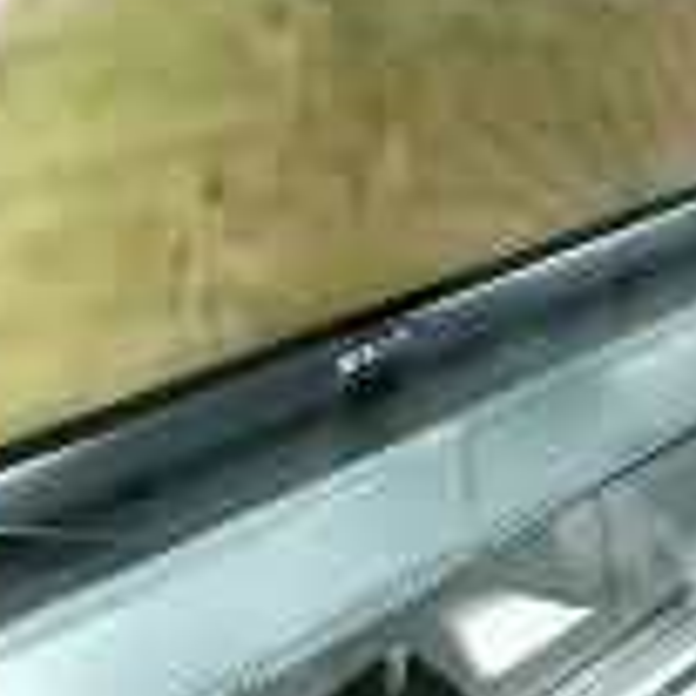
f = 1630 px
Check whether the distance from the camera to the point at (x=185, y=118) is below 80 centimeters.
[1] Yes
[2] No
1
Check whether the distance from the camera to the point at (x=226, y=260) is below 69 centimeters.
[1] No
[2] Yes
2
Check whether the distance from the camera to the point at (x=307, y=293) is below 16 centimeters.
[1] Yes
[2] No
2
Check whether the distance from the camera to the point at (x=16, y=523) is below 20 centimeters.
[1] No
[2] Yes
1
